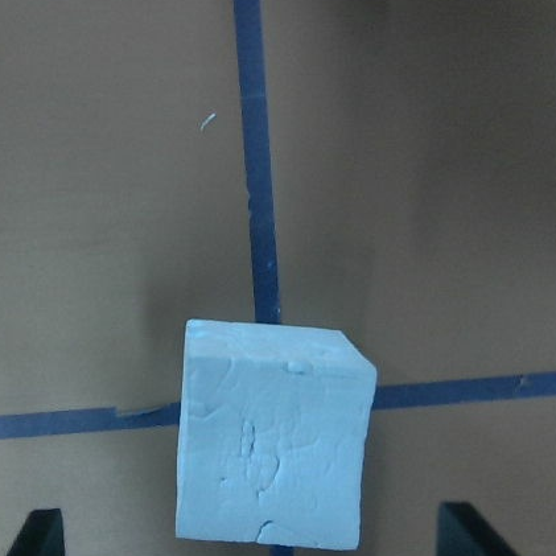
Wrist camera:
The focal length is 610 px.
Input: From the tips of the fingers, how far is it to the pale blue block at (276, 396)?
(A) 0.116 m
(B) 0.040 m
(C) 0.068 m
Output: B
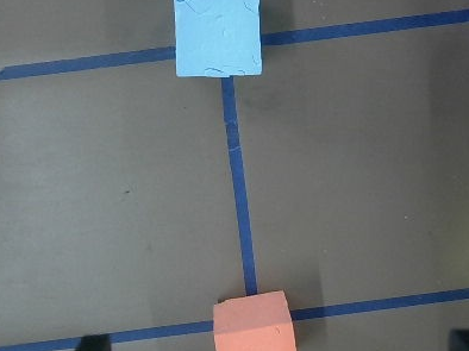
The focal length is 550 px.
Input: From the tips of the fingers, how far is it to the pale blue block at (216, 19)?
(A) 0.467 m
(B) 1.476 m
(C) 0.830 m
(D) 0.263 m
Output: D
